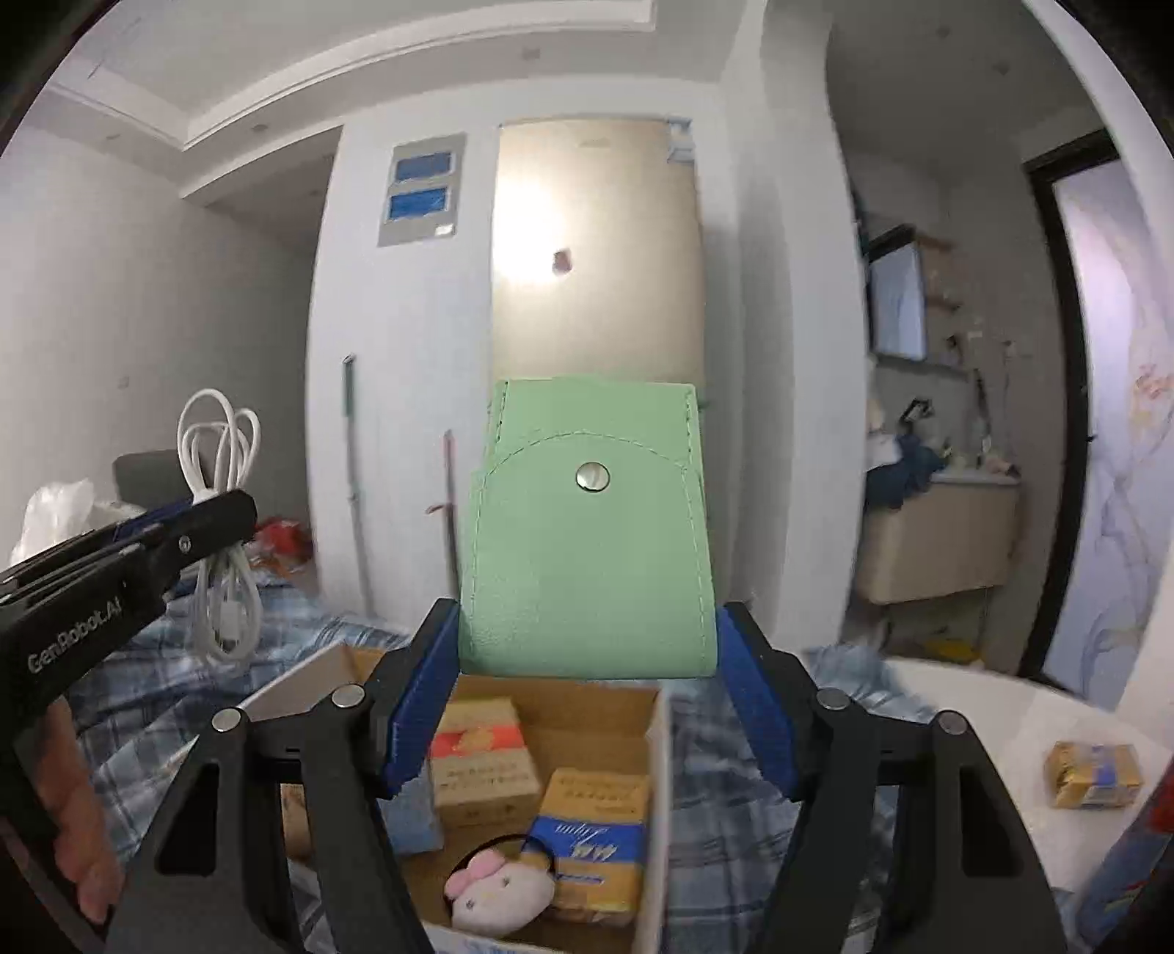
The green pouch has a width of 69 millimetres.
